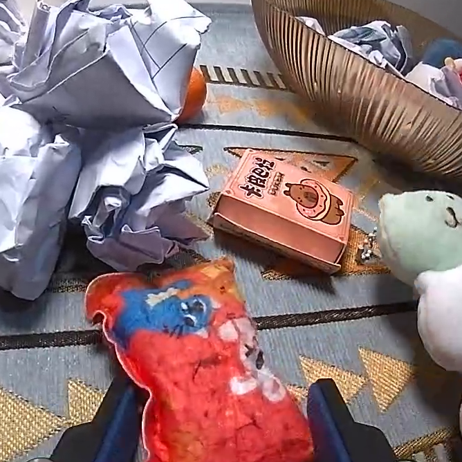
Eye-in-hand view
What horizontal direction, left or right, takes the pink box at pixel column 288, row 212 to the red plush pouch in this picture?
Answer:
Left
Tell me if the pink box at pixel column 288, row 212 is up or down from the red plush pouch in this photo.
Answer:
Up
With the gripper camera view in mind, would the pink box at pixel column 288, row 212 be wider than 2.3cm?
Answer:
Yes
